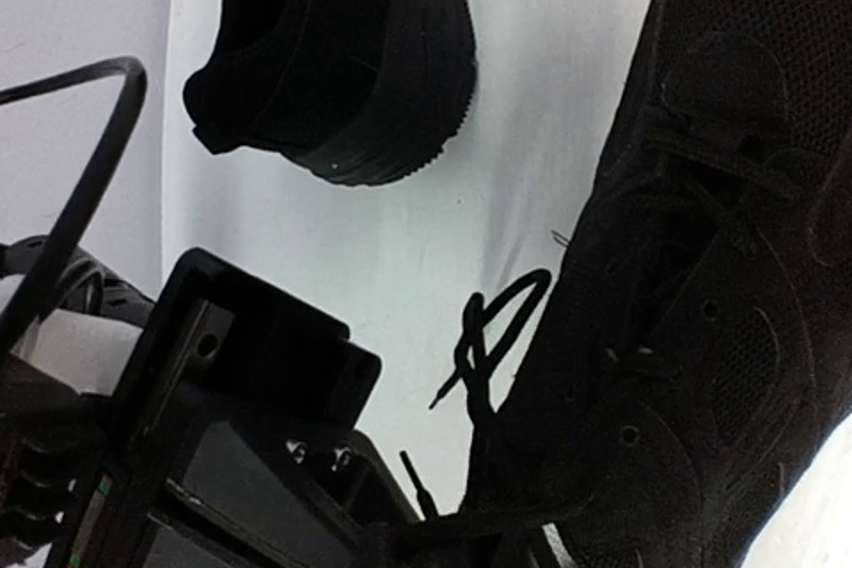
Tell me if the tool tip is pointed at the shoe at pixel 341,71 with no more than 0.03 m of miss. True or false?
False
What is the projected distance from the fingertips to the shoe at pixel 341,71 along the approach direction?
0.174 m
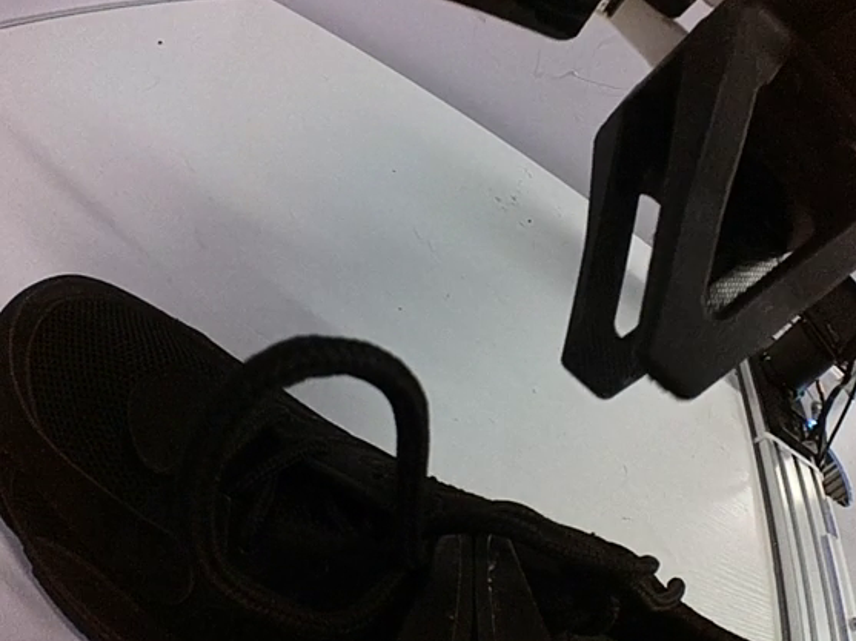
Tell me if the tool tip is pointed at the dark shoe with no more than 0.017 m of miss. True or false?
False
